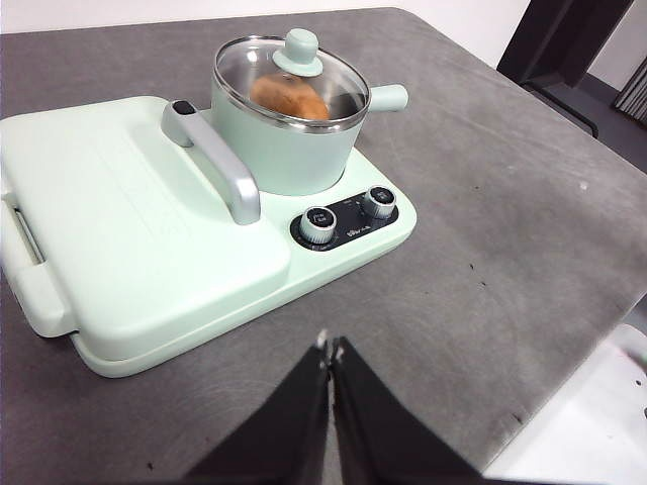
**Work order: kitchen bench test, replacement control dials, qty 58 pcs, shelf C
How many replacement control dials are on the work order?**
58 pcs

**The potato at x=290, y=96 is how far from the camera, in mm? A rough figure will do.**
Around 449 millimeters.

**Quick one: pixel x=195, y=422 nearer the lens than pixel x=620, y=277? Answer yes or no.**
Yes.

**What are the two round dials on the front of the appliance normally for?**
They're turned to adjust the appliance's settings, such as heat.

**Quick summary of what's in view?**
A pale green countertop cooker with a closed griddle section and a glass-lidded pot holding an orange-brown food item sits on a dark grey table, with dark gripper tips at the bottom edge.

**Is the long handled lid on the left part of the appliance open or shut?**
It's shut.

